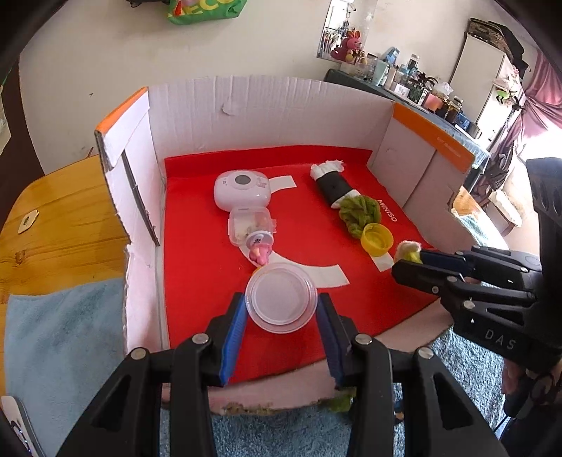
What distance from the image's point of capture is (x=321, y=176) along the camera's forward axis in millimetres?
217

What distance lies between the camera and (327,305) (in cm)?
10.4

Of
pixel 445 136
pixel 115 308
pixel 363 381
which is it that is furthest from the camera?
pixel 445 136

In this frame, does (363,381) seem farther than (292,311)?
No

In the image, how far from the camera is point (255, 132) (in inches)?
7.87

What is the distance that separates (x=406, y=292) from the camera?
0.518 ft

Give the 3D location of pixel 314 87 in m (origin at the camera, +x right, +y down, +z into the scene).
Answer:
(0.034, -0.161, 0.177)

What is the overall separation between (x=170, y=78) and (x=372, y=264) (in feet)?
3.891

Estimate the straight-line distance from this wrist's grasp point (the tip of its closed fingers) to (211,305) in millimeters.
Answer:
47

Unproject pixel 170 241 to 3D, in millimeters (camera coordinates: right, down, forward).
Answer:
(-91, -2, 161)

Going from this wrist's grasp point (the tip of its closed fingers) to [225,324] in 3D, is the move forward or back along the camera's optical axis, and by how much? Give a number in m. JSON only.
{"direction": "back", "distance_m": 0.042}

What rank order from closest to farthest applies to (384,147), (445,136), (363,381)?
(363,381) < (445,136) < (384,147)

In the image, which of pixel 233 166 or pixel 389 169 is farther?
pixel 389 169

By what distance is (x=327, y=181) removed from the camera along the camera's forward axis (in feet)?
0.700

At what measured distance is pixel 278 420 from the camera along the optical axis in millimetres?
99

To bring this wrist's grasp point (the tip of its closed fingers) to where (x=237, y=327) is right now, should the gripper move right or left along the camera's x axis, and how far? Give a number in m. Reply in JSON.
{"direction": "left", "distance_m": 0.020}

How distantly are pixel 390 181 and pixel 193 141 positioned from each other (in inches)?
9.39

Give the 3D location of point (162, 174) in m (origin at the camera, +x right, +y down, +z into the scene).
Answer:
(-0.124, -0.072, 0.190)

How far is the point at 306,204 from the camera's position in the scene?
211 mm

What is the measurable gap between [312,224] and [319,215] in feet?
0.051

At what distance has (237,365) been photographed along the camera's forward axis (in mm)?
111

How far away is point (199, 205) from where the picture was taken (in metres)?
0.188

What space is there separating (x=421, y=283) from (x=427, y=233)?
117 mm

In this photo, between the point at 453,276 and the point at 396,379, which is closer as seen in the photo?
the point at 396,379

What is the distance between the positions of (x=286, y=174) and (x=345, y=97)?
11.4cm

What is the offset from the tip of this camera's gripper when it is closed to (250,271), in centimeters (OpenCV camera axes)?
(-2.3, -1.5, 2.5)

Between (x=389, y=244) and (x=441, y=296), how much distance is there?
79mm
